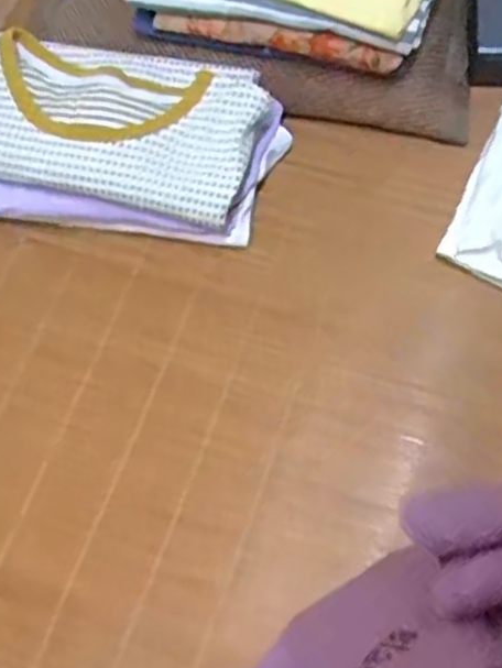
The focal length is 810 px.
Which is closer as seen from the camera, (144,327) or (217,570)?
(217,570)

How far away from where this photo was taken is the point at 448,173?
2.482 ft

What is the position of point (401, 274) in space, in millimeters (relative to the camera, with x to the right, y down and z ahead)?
(138, -55, 735)

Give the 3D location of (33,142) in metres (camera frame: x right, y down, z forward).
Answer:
(-0.197, -0.175, 0.742)

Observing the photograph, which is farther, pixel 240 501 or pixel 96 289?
pixel 96 289

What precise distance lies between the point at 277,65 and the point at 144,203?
17.7 cm

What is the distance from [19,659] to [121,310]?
0.29 meters

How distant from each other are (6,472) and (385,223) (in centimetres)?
40.2

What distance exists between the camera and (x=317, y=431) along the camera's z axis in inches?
27.56

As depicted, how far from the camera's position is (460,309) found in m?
0.72

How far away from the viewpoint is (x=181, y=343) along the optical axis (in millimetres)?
731

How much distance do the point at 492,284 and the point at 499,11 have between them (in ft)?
0.95

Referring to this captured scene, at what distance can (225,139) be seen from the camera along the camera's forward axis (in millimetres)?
720

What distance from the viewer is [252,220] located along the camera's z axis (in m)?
0.76

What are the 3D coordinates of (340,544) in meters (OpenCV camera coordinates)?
(0.073, 0.171, 0.667)

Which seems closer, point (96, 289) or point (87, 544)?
point (87, 544)

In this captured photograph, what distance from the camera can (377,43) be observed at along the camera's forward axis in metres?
0.70

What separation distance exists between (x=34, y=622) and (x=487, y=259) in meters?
0.48

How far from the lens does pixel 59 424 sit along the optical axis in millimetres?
724

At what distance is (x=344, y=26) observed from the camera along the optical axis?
2.315ft

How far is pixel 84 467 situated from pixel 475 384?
0.34m
